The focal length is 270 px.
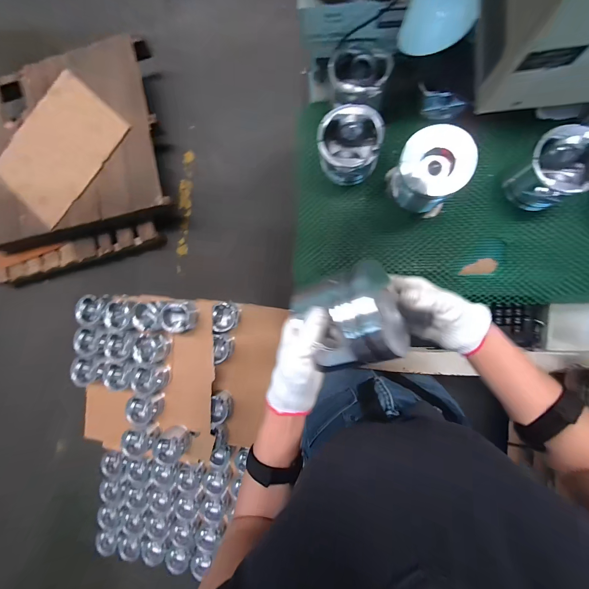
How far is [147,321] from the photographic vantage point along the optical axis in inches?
42.55

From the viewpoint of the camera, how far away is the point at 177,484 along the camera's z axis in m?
1.26

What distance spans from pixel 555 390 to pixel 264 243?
2.05 m

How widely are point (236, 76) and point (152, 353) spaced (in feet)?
5.38

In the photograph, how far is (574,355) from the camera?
60.6 centimetres

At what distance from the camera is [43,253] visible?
152.4cm

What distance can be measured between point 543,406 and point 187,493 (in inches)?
56.94

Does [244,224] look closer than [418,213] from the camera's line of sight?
No

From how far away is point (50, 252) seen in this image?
1.51 meters

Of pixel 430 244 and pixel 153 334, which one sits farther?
pixel 153 334

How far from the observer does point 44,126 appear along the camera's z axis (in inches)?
49.21

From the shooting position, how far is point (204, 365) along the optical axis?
49.19 inches

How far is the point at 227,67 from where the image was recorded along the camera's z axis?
159.1 centimetres

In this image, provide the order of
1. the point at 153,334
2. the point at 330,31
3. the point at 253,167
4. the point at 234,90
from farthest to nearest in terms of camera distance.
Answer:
the point at 253,167, the point at 234,90, the point at 153,334, the point at 330,31

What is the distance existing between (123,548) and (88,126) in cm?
195.9

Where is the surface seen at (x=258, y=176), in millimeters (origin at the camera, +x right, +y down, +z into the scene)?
(-262, -866, 2023)

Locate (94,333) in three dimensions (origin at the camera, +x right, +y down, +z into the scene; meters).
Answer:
(-0.791, 0.155, 1.084)

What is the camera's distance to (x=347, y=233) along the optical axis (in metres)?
0.59

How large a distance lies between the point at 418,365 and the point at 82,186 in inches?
64.26

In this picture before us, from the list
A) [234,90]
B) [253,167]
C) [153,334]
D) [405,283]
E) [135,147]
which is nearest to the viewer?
[405,283]

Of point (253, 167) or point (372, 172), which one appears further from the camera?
point (253, 167)

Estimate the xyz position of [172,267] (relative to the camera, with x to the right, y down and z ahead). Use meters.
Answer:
(-0.775, -0.171, 1.751)

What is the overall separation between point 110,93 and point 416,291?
1726mm
